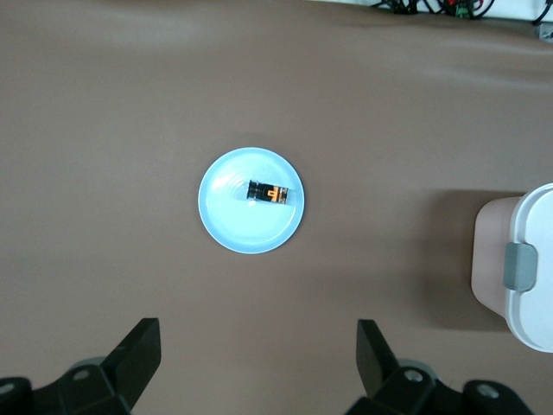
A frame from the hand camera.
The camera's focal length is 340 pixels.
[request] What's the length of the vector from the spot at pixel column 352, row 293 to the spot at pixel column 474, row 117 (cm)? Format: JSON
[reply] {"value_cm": 38.7}
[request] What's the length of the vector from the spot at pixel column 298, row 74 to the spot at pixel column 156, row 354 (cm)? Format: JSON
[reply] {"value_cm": 55.0}
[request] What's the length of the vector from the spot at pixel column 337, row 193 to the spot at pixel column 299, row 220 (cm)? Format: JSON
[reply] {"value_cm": 8.5}
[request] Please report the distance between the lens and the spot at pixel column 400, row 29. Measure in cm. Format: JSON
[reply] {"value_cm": 59.4}
